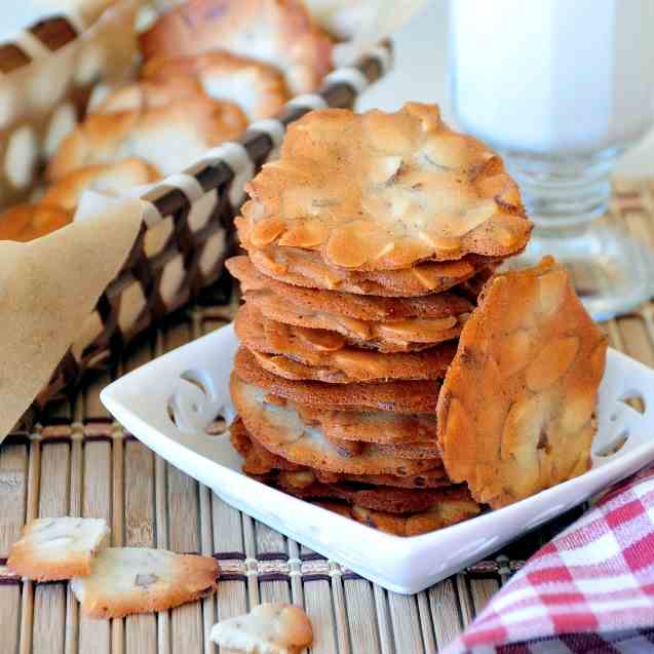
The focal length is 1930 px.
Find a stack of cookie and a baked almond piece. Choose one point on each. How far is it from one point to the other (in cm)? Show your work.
Stack of cookie: pixel (366, 307), depth ≈ 44.3 cm
Baked almond piece: pixel (383, 193), depth ≈ 46.3 cm
Offset across the image ≈ 2.8 cm
Depth offset = 46.3 - 44.3 = 2.0 cm
Straight-line distance = √(offset across the image² + depth offset²) = √(2.8² + 2.0²) = 3.4 cm
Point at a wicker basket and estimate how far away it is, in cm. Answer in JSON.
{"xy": [192, 231], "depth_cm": 54.5}
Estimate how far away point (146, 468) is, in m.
0.504
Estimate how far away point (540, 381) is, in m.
0.462
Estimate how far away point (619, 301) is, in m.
0.584
